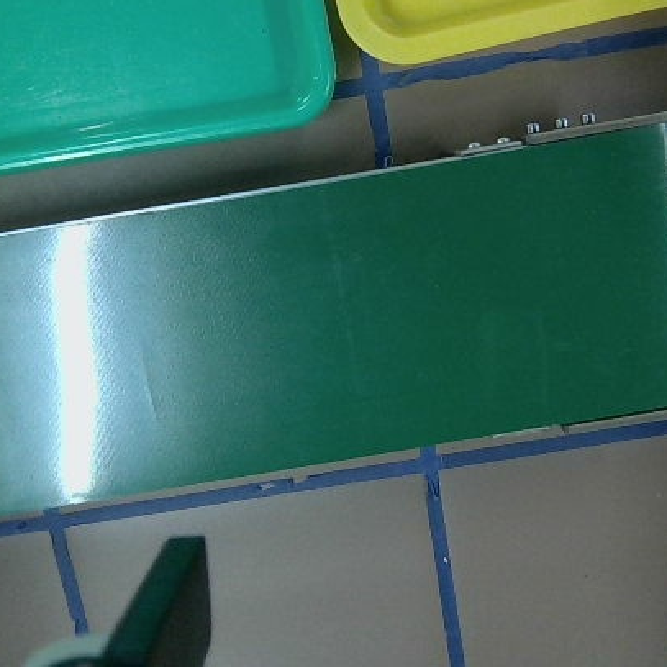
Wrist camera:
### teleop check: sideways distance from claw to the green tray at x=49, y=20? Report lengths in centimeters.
Best guess: 19.9 cm left.

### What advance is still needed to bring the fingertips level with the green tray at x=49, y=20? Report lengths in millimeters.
Approximately 291 mm.

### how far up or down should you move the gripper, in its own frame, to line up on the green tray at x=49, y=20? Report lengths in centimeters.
The gripper should go 17.0 cm up.

